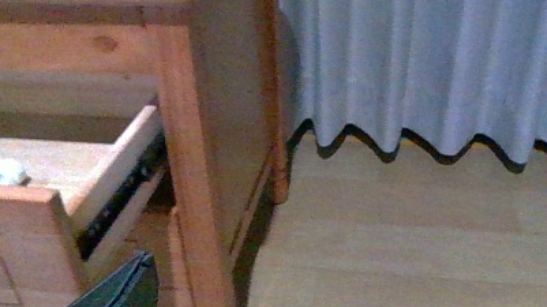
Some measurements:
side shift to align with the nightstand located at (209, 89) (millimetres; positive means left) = +125
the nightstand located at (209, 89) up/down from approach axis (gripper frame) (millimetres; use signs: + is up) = -139
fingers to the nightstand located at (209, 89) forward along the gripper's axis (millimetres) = 402
